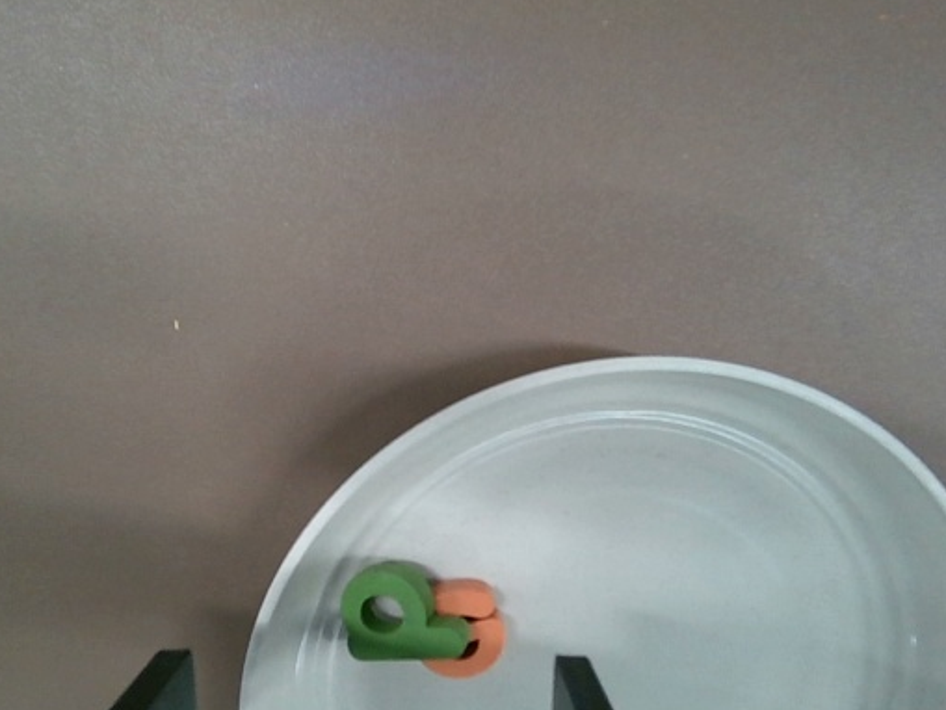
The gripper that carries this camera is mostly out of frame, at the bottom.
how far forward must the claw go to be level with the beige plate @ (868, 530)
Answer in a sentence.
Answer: Along the gripper's pointing direction, the beige plate @ (868, 530) lies ahead of the fingertips by 24 mm.
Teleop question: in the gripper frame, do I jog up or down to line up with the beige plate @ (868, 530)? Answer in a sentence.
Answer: In gripper coordinates, pointing straight at the beige plate @ (868, 530) requires the gripper to move up.
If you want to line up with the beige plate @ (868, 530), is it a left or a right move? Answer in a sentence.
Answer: In the photo, the beige plate @ (868, 530) is found to the right of the gripper.
